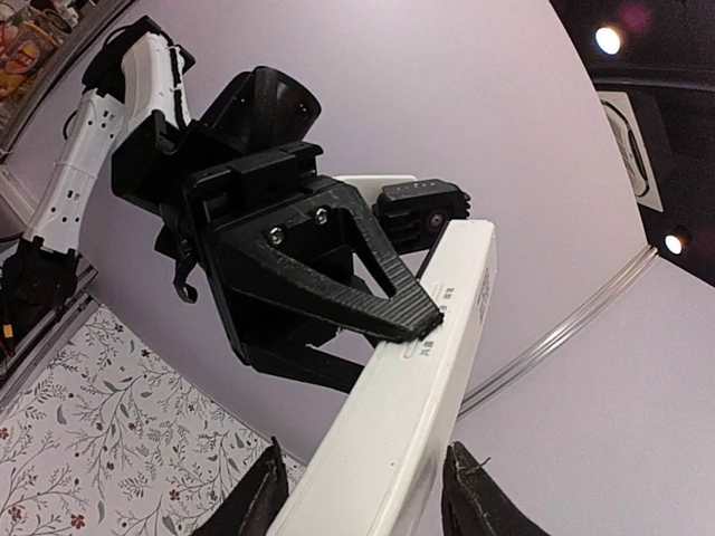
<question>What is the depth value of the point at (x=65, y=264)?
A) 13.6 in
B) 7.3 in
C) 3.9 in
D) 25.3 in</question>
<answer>A)</answer>
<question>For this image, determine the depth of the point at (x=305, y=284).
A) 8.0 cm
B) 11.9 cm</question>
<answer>B)</answer>
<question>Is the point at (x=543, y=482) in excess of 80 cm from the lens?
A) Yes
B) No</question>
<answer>B)</answer>
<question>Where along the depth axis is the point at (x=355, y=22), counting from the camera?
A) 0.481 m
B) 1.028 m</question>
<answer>A)</answer>
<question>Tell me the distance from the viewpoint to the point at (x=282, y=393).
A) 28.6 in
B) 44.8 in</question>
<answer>A)</answer>
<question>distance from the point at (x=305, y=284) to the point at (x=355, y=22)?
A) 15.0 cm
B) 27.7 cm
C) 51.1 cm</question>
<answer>C)</answer>
